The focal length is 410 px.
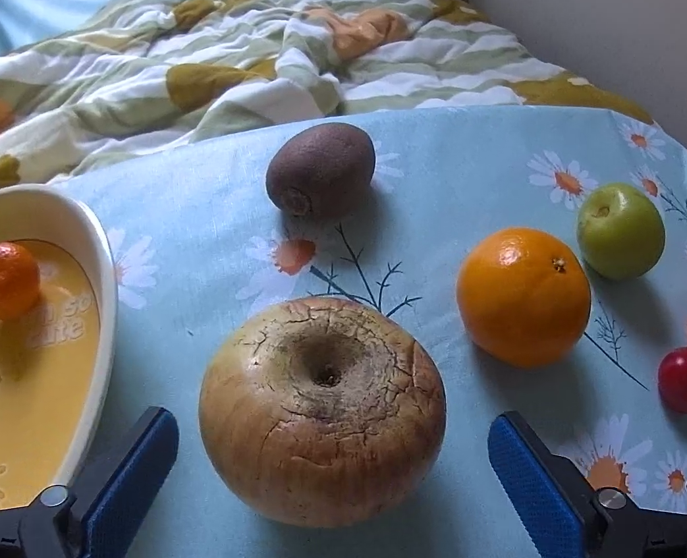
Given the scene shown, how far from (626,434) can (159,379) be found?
218mm

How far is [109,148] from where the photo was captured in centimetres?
51.1

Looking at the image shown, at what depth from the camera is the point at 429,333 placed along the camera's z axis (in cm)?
17.6

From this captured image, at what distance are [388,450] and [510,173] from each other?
0.697 ft

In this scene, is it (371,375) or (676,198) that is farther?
(676,198)

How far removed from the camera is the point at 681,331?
18.5cm

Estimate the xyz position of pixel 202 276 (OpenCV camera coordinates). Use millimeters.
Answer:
(-67, -2, 186)

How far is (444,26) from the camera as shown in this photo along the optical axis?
2.608 ft

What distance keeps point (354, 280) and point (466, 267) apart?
0.176 feet

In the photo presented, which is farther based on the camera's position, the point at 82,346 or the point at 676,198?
the point at 676,198

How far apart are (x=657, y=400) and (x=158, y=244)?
0.277 meters

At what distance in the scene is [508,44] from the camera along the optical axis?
0.718 metres

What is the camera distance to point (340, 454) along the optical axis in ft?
0.288

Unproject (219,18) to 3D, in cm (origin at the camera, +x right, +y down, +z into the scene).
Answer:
(-28.7, -62.2, 78.7)

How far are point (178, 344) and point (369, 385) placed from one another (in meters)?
0.102

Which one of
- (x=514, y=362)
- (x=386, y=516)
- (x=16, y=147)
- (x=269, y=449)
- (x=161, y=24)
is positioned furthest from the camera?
(x=161, y=24)

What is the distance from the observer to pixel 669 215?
0.243 metres

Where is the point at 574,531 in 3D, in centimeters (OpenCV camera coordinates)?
(4.6, 4.9, 5.9)

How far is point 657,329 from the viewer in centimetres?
18.4

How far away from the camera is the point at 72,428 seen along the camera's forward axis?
132mm

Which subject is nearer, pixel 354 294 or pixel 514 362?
pixel 514 362

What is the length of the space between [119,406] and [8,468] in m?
0.066

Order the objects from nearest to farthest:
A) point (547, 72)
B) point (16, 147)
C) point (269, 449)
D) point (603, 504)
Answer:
point (603, 504) < point (269, 449) < point (16, 147) < point (547, 72)
